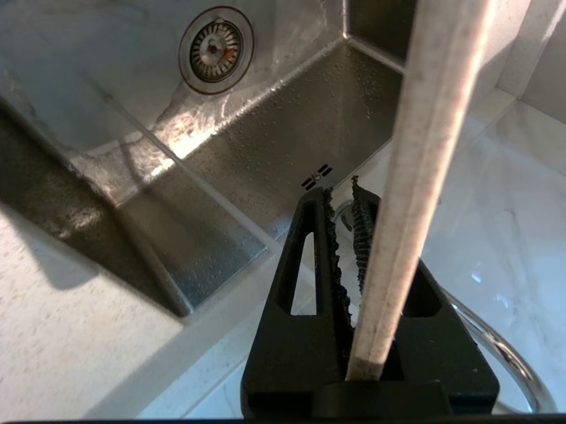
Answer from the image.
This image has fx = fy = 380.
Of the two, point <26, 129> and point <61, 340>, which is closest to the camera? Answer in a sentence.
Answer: In this photo, of point <26, 129> and point <61, 340>, the one closer to the camera is point <61, 340>.
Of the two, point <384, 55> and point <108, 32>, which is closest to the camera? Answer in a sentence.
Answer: In this photo, of point <384, 55> and point <108, 32>, the one closer to the camera is point <108, 32>.
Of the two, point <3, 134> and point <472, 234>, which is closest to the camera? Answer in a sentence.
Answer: In this photo, of point <3, 134> and point <472, 234>, the one closer to the camera is point <3, 134>.
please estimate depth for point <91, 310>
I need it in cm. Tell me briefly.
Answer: Point <91, 310> sits 31.2 cm from the camera.
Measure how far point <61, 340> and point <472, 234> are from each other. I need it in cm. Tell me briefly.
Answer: Straight-line distance, point <61, 340> to point <472, 234>: 53.0 cm.
